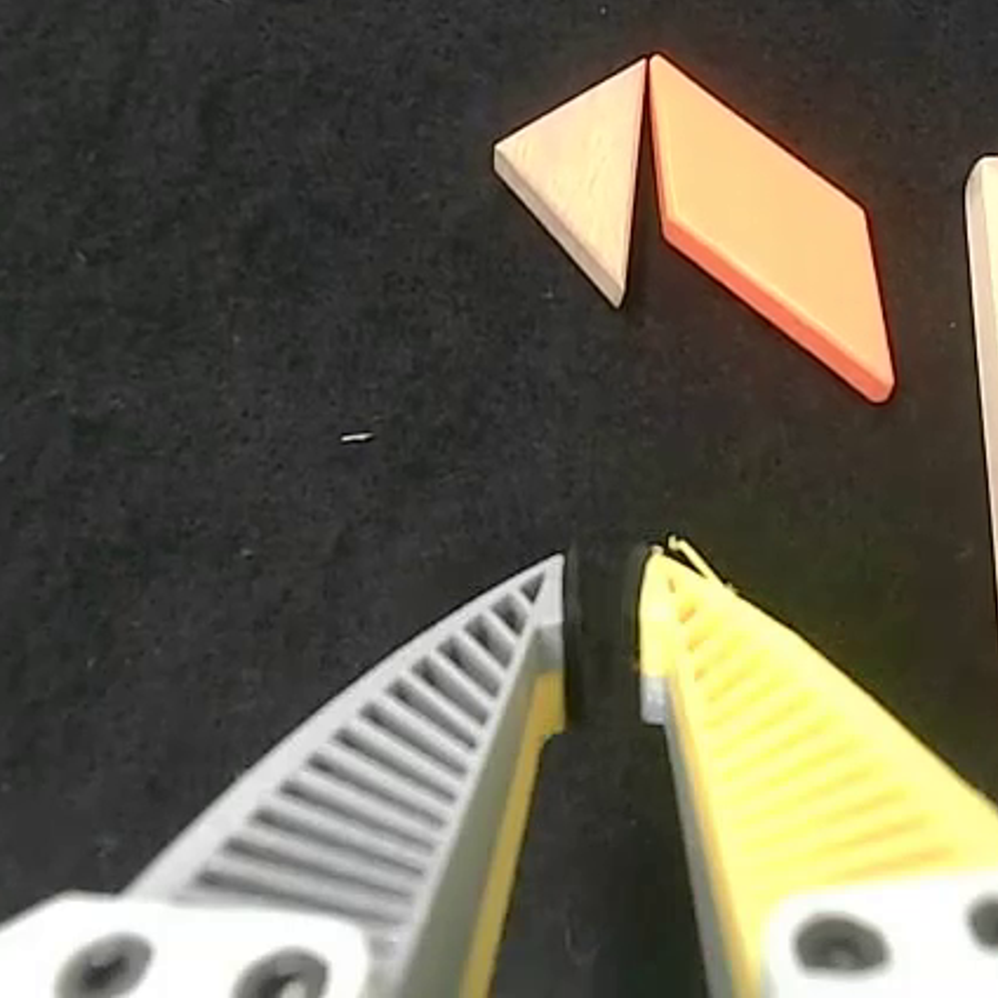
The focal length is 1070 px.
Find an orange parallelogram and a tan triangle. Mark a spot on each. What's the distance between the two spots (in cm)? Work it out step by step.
Orange parallelogram: at (773, 222), depth ≈ 18.5 cm
Tan triangle: at (580, 173), depth ≈ 18.9 cm
Gap across the image ≈ 3.5 cm
Depth gap = 18.9 - 18.5 = 0.4 cm
Straight-line distance = √(gap across the image² + depth gap²) = √(3.5² + 0.4²) = 3.5 cm
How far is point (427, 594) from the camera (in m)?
0.165
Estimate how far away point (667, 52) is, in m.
0.206
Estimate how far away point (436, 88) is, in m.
0.198
